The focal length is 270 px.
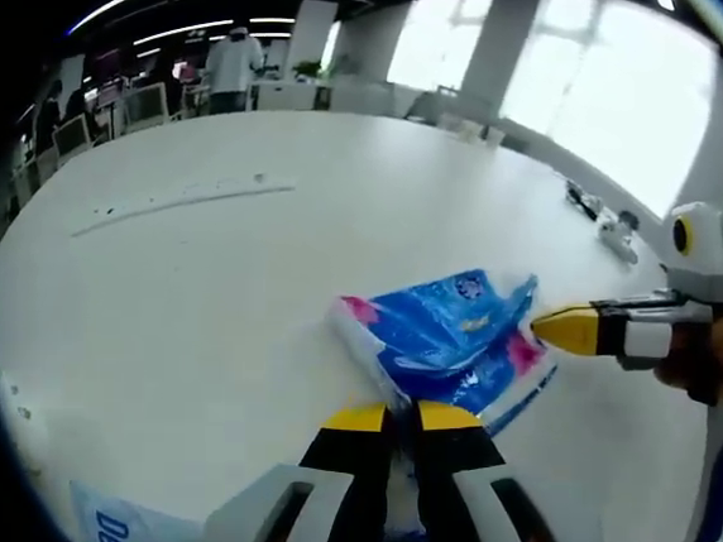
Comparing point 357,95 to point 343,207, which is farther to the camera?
point 357,95

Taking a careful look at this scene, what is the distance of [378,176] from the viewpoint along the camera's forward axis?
0.35 metres

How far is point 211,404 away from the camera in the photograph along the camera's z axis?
10.5 cm

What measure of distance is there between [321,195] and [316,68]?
330.7 cm

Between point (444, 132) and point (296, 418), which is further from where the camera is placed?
point (444, 132)

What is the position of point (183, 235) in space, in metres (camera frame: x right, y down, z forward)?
(-0.155, -0.033, 0.194)

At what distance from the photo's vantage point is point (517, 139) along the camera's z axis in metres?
1.88

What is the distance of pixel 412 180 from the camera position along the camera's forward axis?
0.36 m

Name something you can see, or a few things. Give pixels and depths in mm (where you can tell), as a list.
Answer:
- white table (215,293): 157 mm
- blue plastic bag (449,331): 141 mm
- printed sheet (114,533)

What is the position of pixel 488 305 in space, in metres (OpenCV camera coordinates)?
(0.084, 0.022, 0.164)

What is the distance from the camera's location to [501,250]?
0.26m

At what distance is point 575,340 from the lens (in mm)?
124

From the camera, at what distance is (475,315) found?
15.6 centimetres

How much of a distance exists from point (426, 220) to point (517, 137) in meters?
2.35

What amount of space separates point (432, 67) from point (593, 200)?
314.3 cm

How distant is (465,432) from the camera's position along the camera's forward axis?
71 millimetres

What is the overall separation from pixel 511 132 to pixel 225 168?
248.8 cm

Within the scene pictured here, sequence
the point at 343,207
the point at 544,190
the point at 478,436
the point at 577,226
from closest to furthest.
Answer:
the point at 478,436
the point at 343,207
the point at 577,226
the point at 544,190
